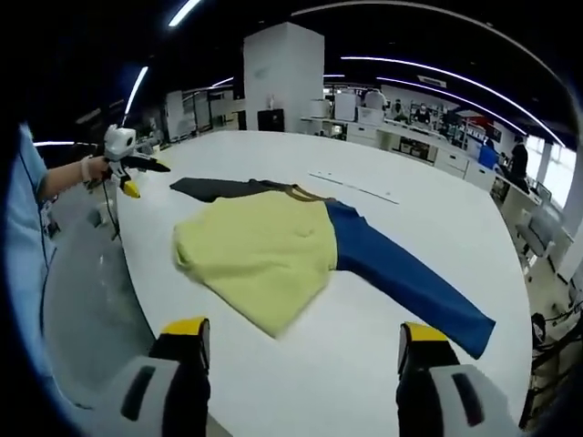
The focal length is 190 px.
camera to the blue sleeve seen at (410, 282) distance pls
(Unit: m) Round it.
Approx. 0.26 meters

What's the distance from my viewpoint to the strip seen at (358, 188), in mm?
Approx. 519 millimeters

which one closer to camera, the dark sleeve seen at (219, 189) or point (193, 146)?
The dark sleeve seen at (219, 189)

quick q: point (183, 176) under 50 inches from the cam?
Yes

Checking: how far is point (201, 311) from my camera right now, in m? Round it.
Approx. 0.23 meters

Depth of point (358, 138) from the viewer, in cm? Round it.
Approx. 217 centimeters

